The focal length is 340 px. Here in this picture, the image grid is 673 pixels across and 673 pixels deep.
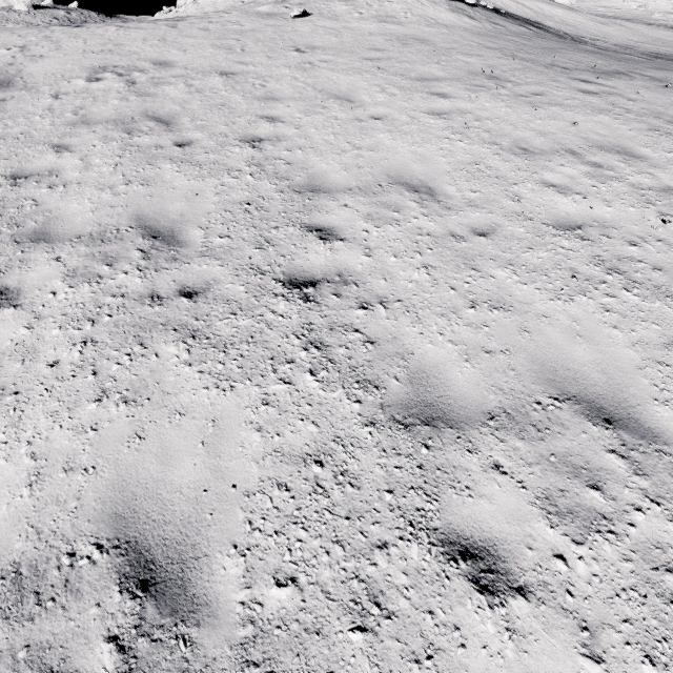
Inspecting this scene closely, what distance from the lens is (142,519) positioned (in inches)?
103

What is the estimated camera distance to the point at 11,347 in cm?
367

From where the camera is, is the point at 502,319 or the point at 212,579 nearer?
the point at 212,579

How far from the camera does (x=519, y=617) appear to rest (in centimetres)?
230

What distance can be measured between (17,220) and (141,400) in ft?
14.0

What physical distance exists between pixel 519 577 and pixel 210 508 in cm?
238

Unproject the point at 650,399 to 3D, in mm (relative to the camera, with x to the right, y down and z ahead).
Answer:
(3117, 621, 3342)

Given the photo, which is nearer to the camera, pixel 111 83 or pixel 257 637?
pixel 257 637

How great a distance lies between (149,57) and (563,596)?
48.7 feet

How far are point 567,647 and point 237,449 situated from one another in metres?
2.73

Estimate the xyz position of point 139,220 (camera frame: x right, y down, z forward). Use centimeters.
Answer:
(-296, -174, 505)

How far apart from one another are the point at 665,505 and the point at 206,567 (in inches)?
144

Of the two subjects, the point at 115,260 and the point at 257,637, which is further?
the point at 115,260

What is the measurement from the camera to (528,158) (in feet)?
20.3

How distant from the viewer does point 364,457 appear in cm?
294

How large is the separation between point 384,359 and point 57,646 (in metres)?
3.24

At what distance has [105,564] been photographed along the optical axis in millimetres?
2449

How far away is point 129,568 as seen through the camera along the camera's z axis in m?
2.44

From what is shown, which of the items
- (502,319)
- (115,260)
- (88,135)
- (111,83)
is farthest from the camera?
(111,83)

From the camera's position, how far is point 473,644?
222 cm

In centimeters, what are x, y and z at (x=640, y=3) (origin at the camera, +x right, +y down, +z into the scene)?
(3438, -3758, 3800)

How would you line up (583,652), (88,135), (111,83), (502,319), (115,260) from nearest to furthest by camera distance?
(583,652), (502,319), (115,260), (88,135), (111,83)

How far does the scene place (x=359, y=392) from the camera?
10.9ft
